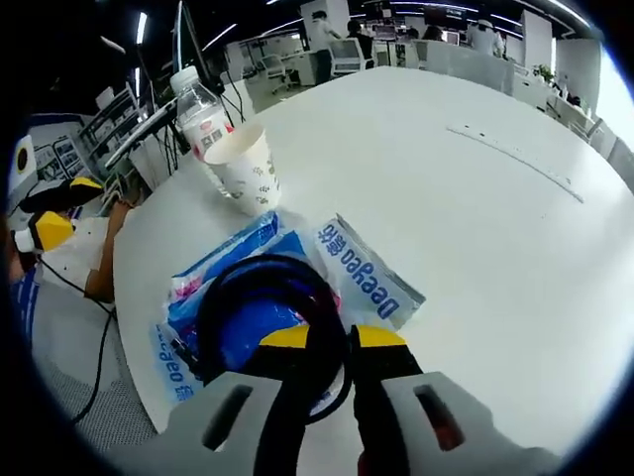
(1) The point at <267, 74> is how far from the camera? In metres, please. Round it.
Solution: roughly 3.55 metres
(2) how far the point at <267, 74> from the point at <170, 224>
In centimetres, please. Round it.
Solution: roughly 491 centimetres
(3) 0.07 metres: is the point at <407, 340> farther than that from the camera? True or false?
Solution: true
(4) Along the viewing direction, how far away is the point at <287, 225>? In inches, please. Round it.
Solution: roughly 6 inches
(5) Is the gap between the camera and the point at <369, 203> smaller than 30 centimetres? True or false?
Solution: true
